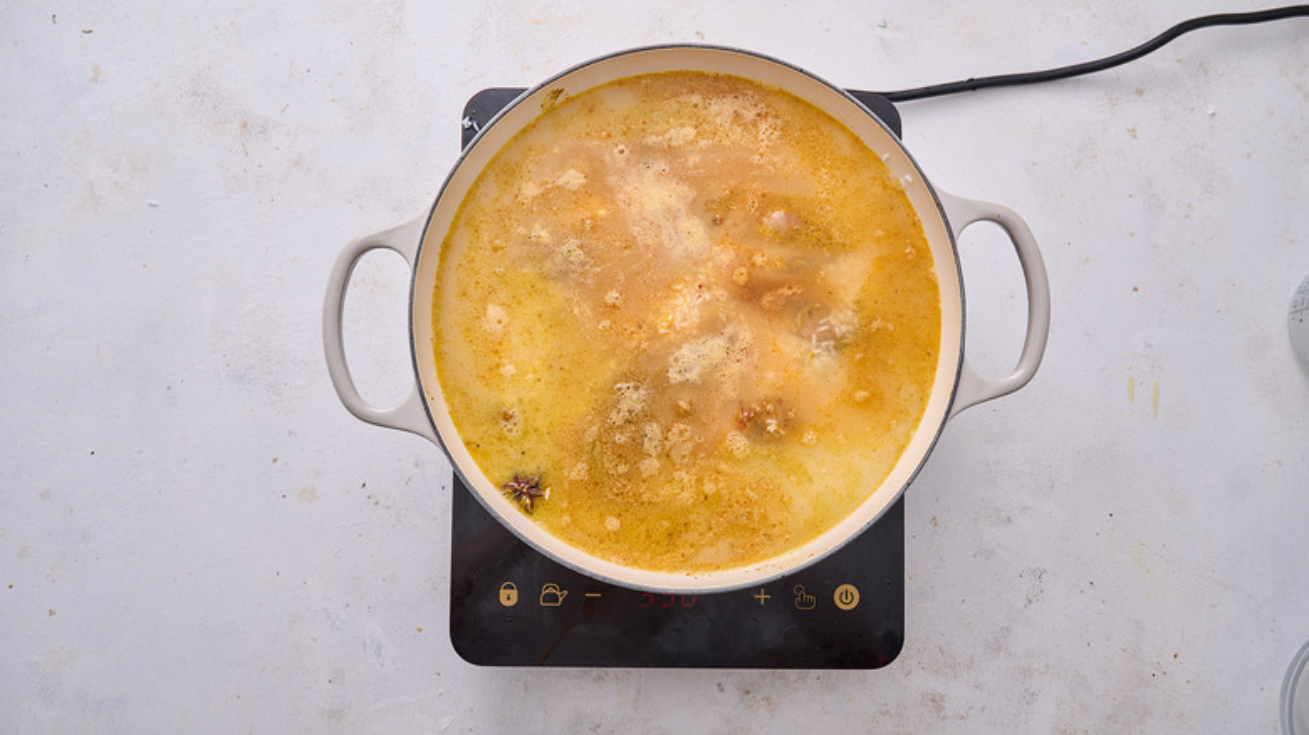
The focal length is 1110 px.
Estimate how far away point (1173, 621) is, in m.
0.741
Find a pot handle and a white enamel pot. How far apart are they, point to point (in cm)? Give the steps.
Pot handle: at (334, 341), depth ≈ 60.3 cm
White enamel pot: at (791, 81), depth ≈ 62.4 cm
Gap in the image plane ≈ 29.0 cm
Depth gap = 62.4 - 60.3 = 2.1 cm
Distance = sqrt(gap in the image plane^2 + depth gap^2) = sqrt(29.0^2 + 2.1^2) = 29.1 cm
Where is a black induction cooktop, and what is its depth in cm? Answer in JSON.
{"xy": [672, 626], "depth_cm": 68.6}
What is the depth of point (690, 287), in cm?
62.2
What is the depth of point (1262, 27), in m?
0.762
